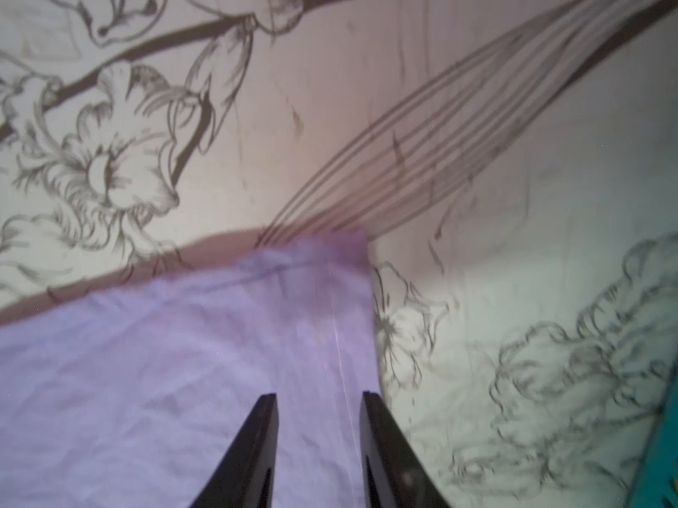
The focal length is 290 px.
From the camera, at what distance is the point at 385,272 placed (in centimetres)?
11.1

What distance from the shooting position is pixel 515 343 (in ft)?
0.407

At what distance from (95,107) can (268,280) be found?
3.08 inches

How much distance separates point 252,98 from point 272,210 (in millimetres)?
34

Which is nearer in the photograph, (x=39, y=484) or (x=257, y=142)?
(x=257, y=142)

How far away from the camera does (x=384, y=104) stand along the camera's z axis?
0.298 feet

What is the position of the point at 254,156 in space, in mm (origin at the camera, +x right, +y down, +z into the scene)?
(-29, -31, 94)

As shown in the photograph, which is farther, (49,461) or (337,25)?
(49,461)

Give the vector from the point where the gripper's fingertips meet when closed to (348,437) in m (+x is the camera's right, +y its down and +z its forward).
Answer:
(0.011, 0.033, 0.043)

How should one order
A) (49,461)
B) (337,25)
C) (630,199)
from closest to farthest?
(337,25) → (630,199) → (49,461)

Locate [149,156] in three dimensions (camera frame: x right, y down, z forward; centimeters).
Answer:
(-6.5, -3.1, 9.3)

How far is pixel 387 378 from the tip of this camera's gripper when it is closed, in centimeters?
4.3

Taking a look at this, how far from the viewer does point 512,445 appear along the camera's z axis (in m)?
0.144

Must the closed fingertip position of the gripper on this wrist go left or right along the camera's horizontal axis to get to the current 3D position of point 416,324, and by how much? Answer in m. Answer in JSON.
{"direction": "right", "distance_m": 0.037}

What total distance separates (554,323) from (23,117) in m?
0.205

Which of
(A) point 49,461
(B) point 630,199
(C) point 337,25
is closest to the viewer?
(C) point 337,25

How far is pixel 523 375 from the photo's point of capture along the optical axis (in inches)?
5.11

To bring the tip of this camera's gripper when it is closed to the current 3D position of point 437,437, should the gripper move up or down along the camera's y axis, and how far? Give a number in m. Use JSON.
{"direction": "down", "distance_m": 0.033}

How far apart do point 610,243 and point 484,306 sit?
0.155 ft

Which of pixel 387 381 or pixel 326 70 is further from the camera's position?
pixel 387 381

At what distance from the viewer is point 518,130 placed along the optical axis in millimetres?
95

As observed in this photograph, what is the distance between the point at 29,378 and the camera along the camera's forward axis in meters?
0.120

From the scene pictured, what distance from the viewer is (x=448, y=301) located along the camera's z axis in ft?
0.381

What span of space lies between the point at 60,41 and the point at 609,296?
20.7 cm

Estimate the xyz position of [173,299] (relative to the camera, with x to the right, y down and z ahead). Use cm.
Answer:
(-6.7, 1.7, 11.0)

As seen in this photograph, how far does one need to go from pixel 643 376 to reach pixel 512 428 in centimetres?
5.6

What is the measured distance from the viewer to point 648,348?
0.127 meters
